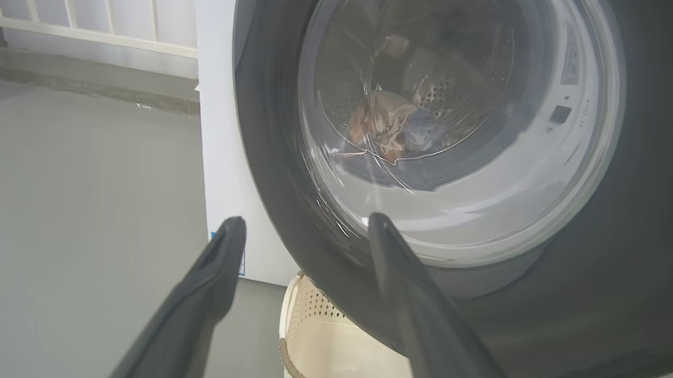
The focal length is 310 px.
measured depth of the spot at x=437, y=174	48 cm
the spot at x=31, y=294 depth from viewpoint	52 cm
the spot at x=228, y=84 to the spot at x=385, y=366 straight line	53 cm
lens-to-spot at x=394, y=175 distance	50 cm
the spot at x=243, y=366 observed depth	51 cm
